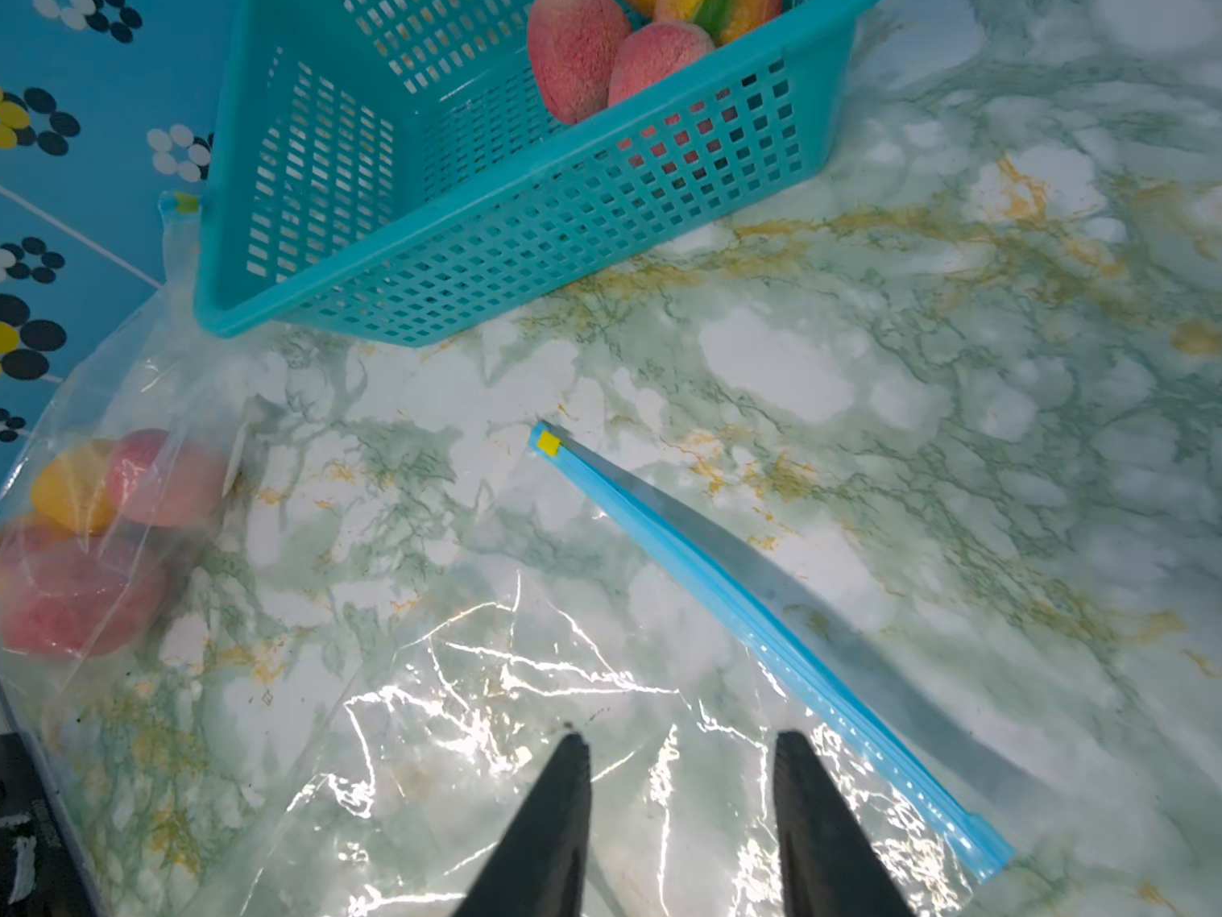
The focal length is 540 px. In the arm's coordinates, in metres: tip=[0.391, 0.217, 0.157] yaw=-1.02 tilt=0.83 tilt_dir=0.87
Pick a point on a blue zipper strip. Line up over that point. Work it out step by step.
Blue zipper strip: at (696, 572)
Where the gripper would land: (777, 698)
Offset right in the image ≈ -0.032 m
Offset up in the image ≈ 0.048 m
Image right, in the arm's axes = (cos(yaw), sin(yaw)) = (cos(-1.02), sin(-1.02)) = (0.523, -0.852)
Image up, in the arm's axes = (-sin(yaw), cos(yaw)) = (0.852, 0.523)
Move = offset right × image right + offset up × image up = -0.032 × (0.523, -0.852) + 0.048 × (0.852, 0.523) = (0.024, 0.052) m
Target = tip + move = (0.391, 0.217) + (0.024, 0.052) = (0.415, 0.269) m
Length of the move = √(0.024² + 0.052²) = 0.057 m
Lined up already (within 0.02 m)? 0.057 ≥ 0.02, so no
